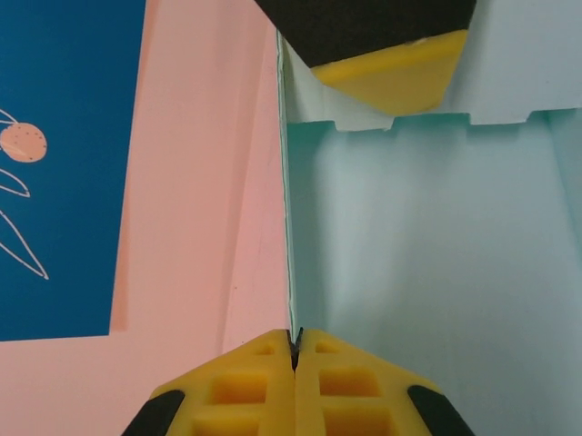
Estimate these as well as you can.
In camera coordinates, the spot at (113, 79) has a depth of 35.8 centimetres.
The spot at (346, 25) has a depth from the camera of 7.9 centimetres.
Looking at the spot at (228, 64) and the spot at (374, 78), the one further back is the spot at (228, 64).
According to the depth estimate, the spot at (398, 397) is 6.0 centimetres from the camera.
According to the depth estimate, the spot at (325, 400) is 6.1 centimetres from the camera.
